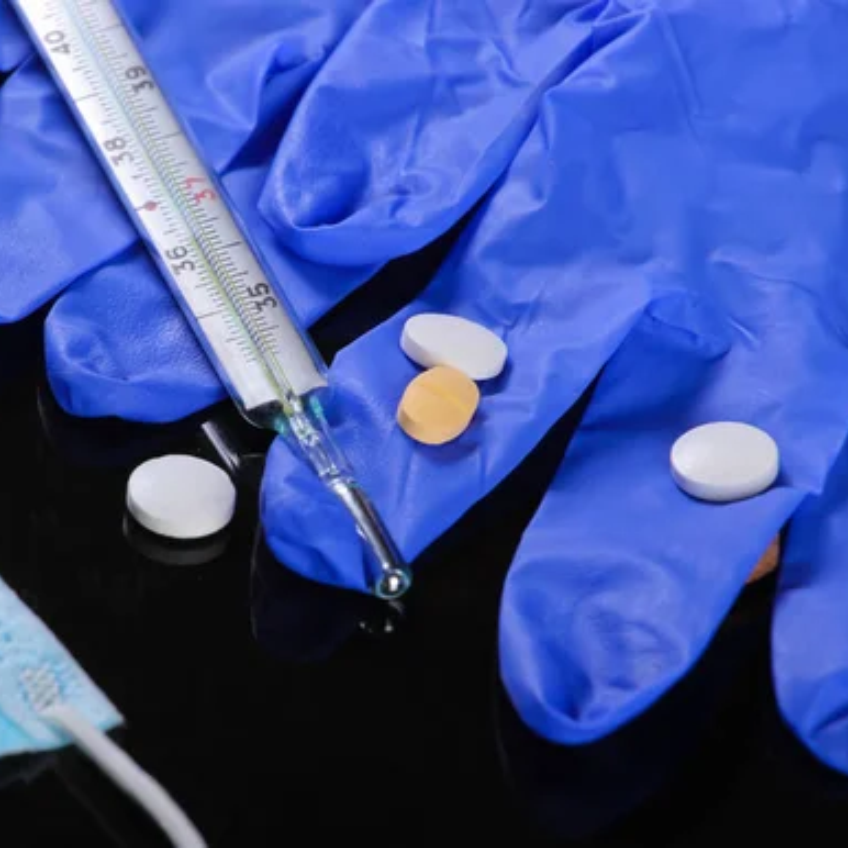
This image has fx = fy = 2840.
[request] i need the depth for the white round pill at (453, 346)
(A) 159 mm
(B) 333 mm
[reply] (B)
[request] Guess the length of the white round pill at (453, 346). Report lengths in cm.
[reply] 1.3 cm
